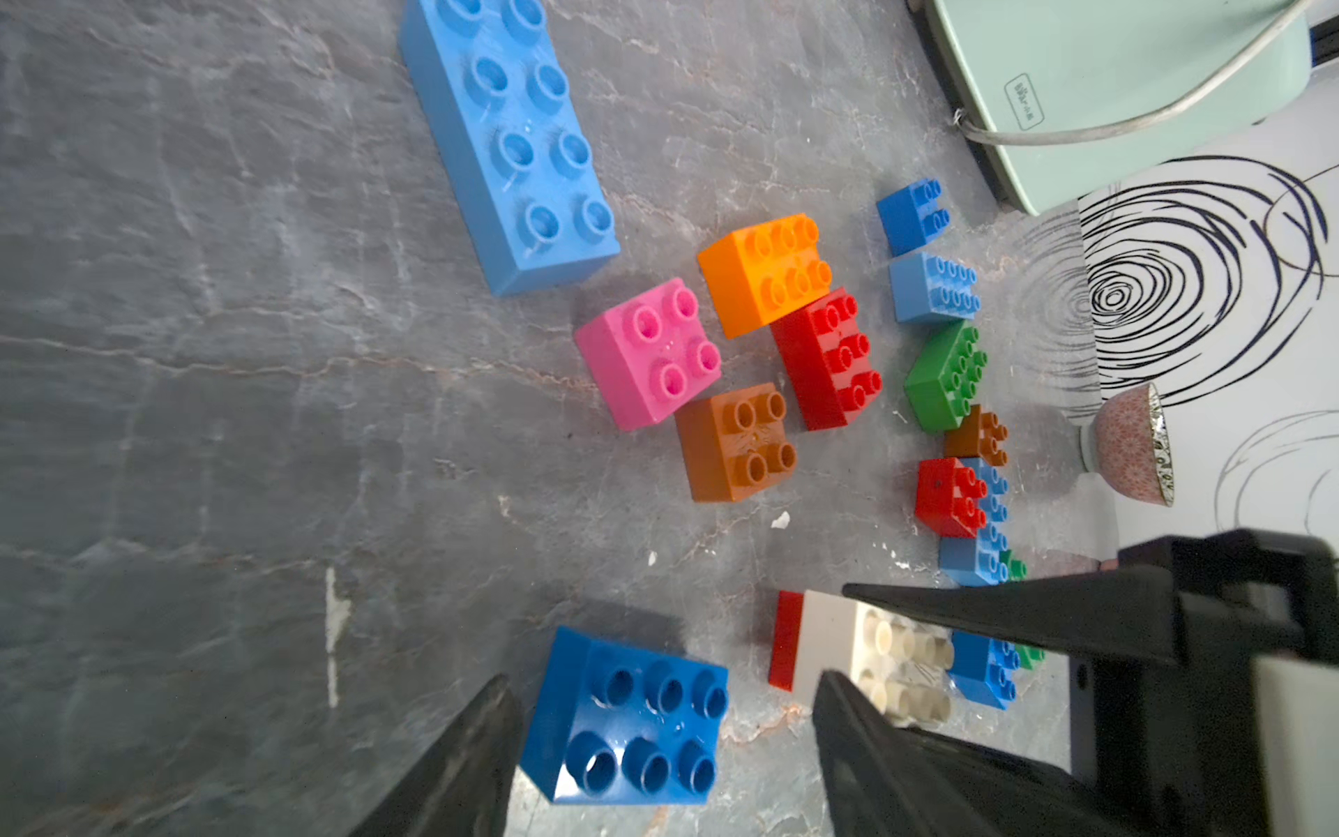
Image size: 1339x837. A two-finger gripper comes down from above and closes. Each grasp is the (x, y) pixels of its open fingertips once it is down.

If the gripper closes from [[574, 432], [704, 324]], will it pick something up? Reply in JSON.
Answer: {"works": true}

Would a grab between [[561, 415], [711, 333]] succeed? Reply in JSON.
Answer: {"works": true}

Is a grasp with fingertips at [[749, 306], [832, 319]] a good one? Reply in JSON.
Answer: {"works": false, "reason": "finger_hits_object"}

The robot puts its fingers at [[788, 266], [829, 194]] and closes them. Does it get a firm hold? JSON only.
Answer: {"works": false, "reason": "finger_hits_object"}

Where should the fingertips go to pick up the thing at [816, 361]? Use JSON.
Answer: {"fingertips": [[752, 366], [776, 217]]}

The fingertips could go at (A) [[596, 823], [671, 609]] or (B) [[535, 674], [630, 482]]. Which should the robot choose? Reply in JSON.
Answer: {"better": "A", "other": "finger_hits_object"}

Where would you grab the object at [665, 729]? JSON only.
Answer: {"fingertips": [[595, 831], [647, 597]]}

